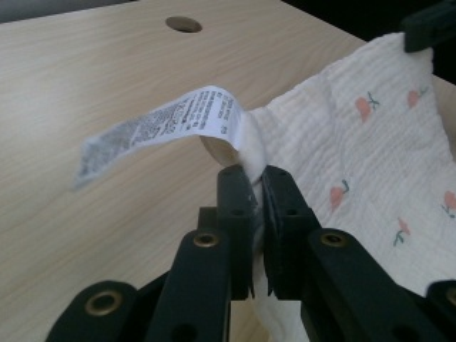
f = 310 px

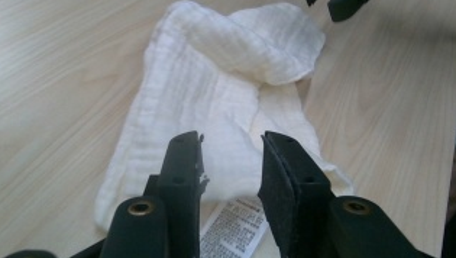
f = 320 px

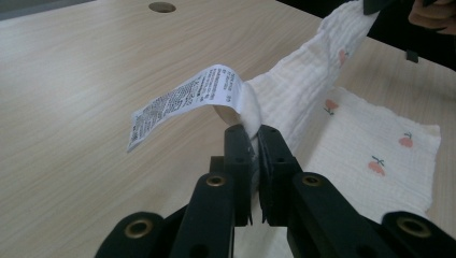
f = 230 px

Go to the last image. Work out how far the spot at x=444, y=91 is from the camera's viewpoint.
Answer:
38 centimetres
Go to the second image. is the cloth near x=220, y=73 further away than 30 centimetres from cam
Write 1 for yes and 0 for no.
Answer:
0
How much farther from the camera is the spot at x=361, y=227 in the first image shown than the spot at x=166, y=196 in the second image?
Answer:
14 centimetres
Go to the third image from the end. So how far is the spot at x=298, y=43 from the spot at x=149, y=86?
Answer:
25 centimetres
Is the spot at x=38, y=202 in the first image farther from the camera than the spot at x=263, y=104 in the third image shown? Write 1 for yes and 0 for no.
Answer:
1
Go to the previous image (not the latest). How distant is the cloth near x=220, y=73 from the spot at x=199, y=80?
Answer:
2 centimetres
